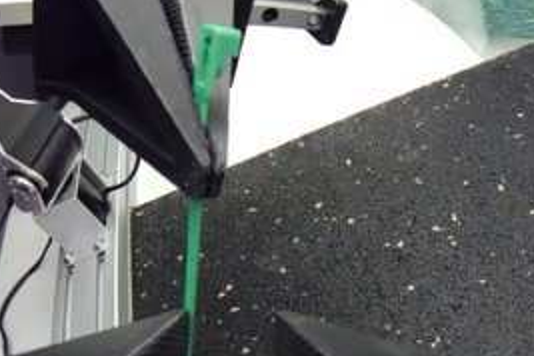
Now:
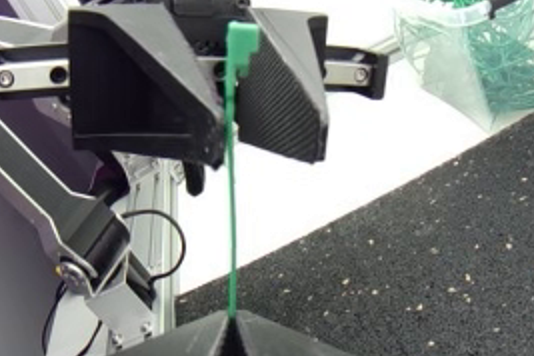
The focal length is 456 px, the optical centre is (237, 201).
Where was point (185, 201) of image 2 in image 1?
hidden
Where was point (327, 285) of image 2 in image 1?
[297, 207]
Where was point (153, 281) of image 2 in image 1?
[106, 192]
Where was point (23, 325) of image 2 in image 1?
out of view
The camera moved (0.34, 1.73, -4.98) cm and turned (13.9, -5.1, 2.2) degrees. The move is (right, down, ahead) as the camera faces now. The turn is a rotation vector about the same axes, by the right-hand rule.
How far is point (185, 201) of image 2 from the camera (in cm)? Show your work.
Same point in image 1: hidden, so can't triangulate
Depth by eye ≈ 74.9 cm
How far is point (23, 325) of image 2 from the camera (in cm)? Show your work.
Same point in image 1: out of view, so can't triangulate
Depth by eye ≈ 178.3 cm
